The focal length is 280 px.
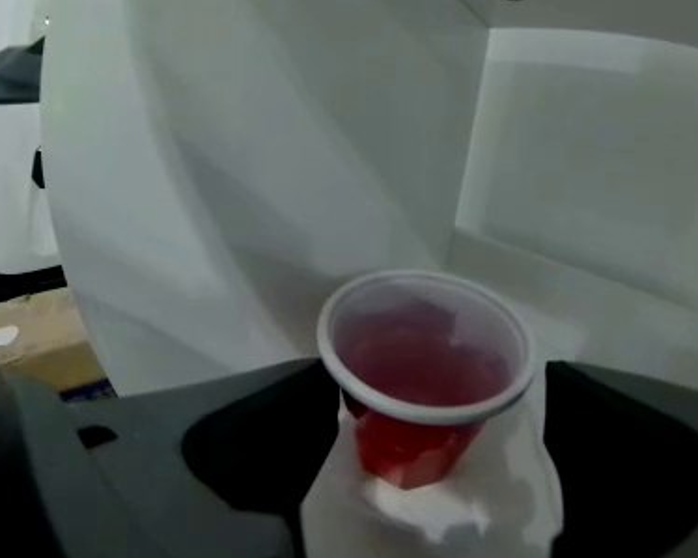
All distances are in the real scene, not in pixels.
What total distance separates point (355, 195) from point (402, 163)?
0.107ft

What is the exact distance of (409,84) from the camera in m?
0.113

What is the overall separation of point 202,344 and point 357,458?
82 millimetres

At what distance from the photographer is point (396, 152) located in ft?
0.414

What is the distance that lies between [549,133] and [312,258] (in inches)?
6.61

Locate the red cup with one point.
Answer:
[426,383]

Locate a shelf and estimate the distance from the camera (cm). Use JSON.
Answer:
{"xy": [648, 187], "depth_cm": 10.1}

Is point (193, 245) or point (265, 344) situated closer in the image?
point (193, 245)

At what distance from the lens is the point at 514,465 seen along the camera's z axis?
4.31 inches

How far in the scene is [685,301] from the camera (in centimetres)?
10.0

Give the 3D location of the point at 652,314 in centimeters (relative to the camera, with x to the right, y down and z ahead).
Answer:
(18.7, 3.3, 11.5)

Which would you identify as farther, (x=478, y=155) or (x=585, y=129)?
(x=478, y=155)

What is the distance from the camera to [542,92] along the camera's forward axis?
13.0cm

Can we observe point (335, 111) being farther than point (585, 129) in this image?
No

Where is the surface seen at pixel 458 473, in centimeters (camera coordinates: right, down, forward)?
(4.4, 9.1, 11.3)

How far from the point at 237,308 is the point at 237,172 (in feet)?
0.162

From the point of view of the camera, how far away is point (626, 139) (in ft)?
0.333

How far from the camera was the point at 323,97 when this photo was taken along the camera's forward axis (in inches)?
3.64

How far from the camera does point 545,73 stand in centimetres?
12.3
